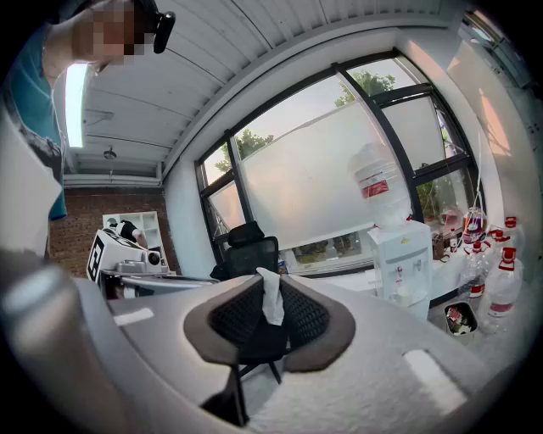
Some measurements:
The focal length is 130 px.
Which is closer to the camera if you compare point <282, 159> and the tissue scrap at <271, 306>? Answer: The tissue scrap at <271, 306>
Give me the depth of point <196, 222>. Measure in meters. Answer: 1.86 metres
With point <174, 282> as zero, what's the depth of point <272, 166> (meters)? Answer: 1.32 metres
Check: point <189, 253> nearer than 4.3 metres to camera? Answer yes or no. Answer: Yes
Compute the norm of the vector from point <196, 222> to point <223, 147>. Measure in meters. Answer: 1.26 metres
